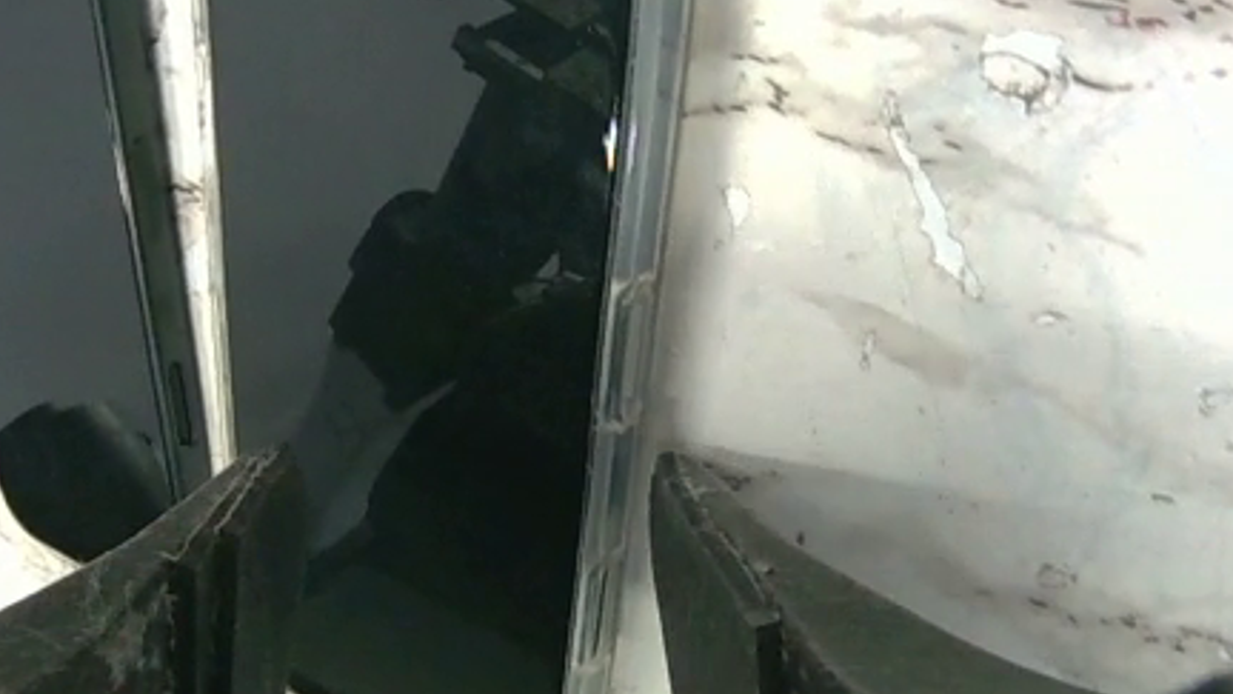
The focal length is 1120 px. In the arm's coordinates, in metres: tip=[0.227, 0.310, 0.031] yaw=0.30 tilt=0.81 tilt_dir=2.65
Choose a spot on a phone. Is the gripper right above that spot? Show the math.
Phone: pixel (440, 24)
Going straight down, the gripper lands at: (499, 470)
Error right in the image ≈ -0.005 m
Error up in the image ≈ 0.059 m
Image right, in the arm's axes = (cos(yaw), sin(yaw)) = (cos(0.30), sin(0.30)) = (0.955, 0.296)
Image up, in the arm's axes = (-sin(yaw), cos(yaw)) = (-0.296, 0.955)
Move = error right × image right + error up × image up = -0.005 × (0.955, 0.296) + 0.059 × (-0.296, 0.955) = (-0.022, 0.055) m
Target = tip + move = (0.227, 0.310) + (-0.022, 0.055) = (0.205, 0.365) m
Distance to move = √((-0.022)² + 0.055²) = 0.059 m
Lined up (within 0.02 m)? 0.059 ≥ 0.02, so no
